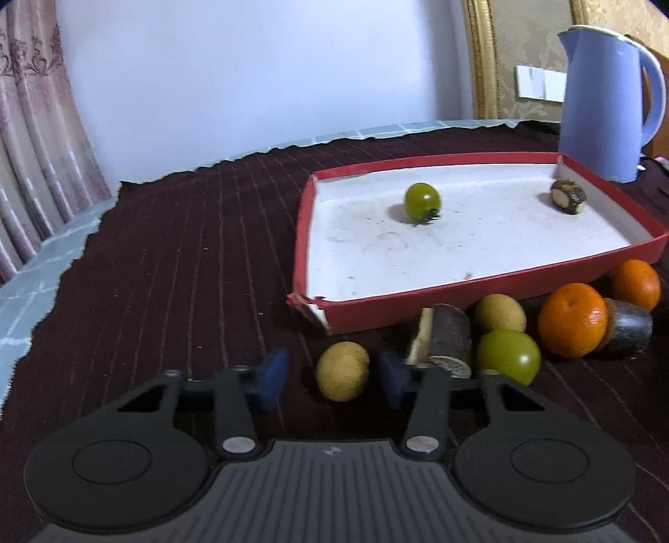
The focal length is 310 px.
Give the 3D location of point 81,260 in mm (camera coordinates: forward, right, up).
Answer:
(342, -358, 25)

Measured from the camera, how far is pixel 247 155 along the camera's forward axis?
541 millimetres

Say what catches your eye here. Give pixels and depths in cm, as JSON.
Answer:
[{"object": "red tray", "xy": [481, 288], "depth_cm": 16.1}, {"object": "green round fruit", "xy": [508, 355], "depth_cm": 12.3}, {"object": "small yellow-brown fruit", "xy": [343, 371], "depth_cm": 13.1}, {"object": "dark chunk", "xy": [568, 197], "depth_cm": 23.4}, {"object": "green tomato", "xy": [422, 201], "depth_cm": 24.9}]

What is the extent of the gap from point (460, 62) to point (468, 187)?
0.612 m

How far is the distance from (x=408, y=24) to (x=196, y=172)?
0.654m

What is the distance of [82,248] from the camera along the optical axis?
39.2cm

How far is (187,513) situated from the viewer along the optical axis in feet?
0.125

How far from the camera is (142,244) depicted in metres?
0.335

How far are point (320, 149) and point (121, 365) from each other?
438 mm

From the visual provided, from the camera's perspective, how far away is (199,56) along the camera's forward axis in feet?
2.160

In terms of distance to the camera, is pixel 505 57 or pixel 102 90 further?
pixel 102 90

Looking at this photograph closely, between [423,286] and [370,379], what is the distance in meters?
0.079

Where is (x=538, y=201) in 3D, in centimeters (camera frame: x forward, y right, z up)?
(26.5, 21.3, 7.9)

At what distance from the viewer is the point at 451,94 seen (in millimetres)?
722

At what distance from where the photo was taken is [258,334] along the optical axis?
196 mm

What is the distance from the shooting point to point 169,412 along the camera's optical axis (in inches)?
2.65

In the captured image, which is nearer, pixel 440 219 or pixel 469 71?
pixel 440 219

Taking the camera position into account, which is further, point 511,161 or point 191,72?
point 191,72
